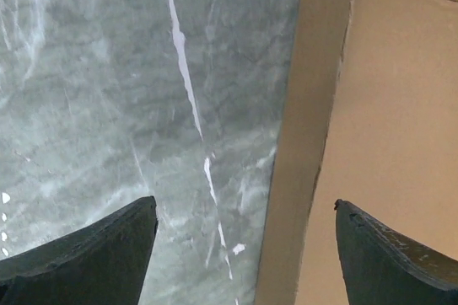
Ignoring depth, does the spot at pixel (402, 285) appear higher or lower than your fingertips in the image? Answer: lower
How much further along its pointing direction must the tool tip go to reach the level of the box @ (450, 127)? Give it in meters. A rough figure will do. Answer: approximately 0.10 meters
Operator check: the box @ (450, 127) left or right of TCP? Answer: right
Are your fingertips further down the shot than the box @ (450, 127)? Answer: yes
